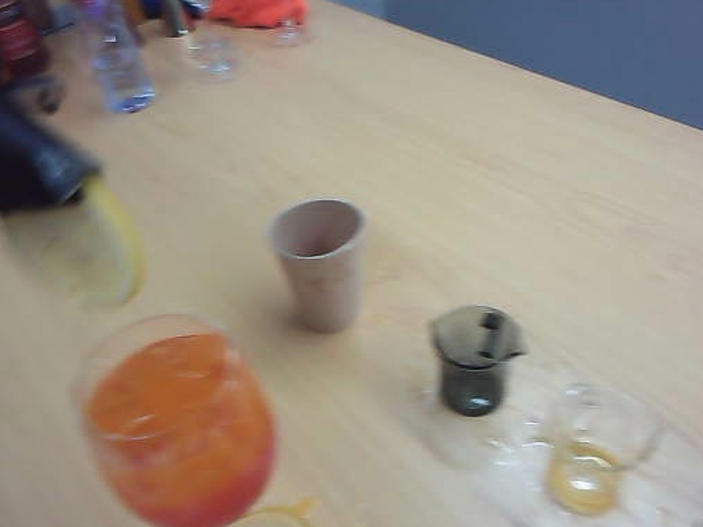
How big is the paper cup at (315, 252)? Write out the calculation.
Real size ≈ 10.7 cm
Edge pixels: (309, 328), (320, 200)
Apparent size = √((320 − 309)² + (328 − 200)²) = 128 px
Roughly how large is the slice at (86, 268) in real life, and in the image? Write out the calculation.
Real size ≈ 4.2 cm
Edge pixels: (58, 207), (104, 308)
Apparent size = √((104 − 58)² + (308 − 207)²) = 111 px
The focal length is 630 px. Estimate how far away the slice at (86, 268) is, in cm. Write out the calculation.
Depth = focal length × real size / apparent size = 630 × 4.2 / 111 = 23.8 cm
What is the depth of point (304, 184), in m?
0.689
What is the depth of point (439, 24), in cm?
225.3
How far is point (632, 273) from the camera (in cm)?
54.7
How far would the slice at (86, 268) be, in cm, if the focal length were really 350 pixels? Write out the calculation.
Depth = focal length × real size / apparent size = 350 × 4.2 / 111 = 13.2 cm
